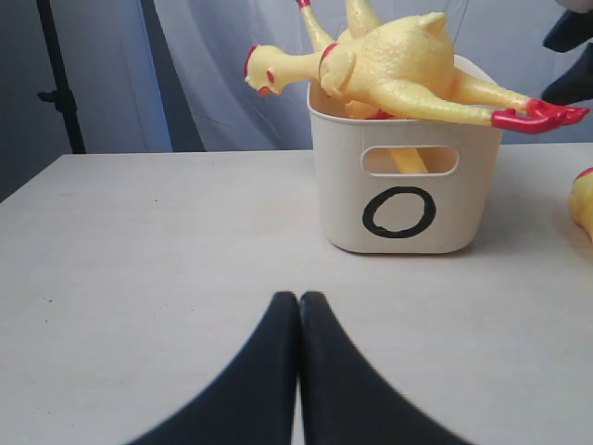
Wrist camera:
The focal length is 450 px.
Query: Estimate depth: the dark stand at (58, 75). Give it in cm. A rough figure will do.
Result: Roughly 81 centimetres.
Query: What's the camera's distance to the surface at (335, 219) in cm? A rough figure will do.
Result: Roughly 45 centimetres.
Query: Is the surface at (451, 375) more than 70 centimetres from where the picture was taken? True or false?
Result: False.
